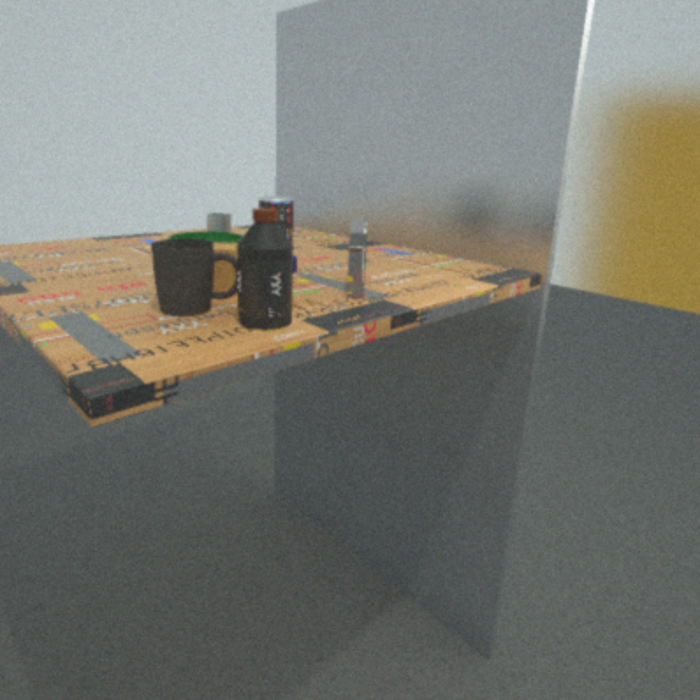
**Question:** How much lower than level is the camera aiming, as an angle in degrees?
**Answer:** 21

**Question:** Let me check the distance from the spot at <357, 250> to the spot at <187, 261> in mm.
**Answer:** 242

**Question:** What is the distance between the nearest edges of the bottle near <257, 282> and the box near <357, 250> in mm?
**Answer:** 125

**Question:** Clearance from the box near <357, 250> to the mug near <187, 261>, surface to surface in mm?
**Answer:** 161

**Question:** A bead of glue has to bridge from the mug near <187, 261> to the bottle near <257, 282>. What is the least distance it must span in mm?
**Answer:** 13

